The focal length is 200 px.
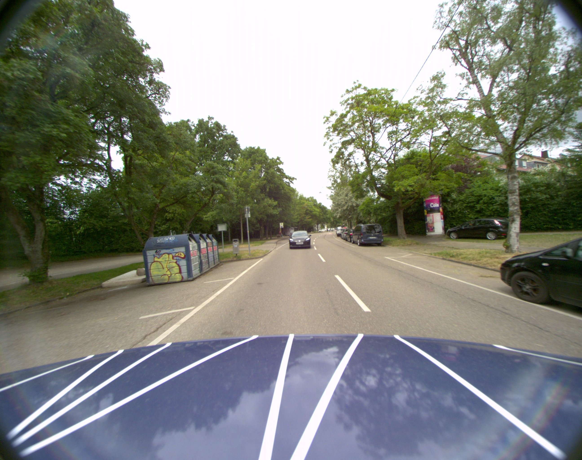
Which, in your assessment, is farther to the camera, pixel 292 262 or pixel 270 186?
pixel 270 186

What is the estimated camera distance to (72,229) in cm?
1889

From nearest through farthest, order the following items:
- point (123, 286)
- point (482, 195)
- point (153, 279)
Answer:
point (153, 279)
point (123, 286)
point (482, 195)

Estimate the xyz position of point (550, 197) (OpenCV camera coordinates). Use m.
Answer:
(18.41, -2.51, 14.55)

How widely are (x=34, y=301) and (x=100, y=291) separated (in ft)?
5.00

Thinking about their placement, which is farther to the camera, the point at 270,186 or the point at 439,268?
the point at 270,186

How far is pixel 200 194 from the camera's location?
12272mm

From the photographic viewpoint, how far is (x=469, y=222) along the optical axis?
18663mm

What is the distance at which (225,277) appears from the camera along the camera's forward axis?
7810mm

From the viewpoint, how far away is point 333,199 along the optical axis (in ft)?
121

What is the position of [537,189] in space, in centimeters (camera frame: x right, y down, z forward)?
(1812, -315, 1506)

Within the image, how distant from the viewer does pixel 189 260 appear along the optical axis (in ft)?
23.3

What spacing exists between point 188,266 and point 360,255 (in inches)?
381

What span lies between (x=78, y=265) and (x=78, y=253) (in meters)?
6.13

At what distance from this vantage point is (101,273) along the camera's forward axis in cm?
1081

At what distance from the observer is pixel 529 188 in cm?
1474

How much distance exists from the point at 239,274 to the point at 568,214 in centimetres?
2228

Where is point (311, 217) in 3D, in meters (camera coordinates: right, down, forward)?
(7.05, -5.59, 75.72)

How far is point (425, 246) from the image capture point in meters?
15.2

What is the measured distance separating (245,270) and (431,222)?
58.3ft

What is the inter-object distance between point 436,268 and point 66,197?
2967 cm

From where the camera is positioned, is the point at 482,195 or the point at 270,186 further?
the point at 270,186

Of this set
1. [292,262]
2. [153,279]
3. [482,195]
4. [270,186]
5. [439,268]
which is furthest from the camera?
[270,186]
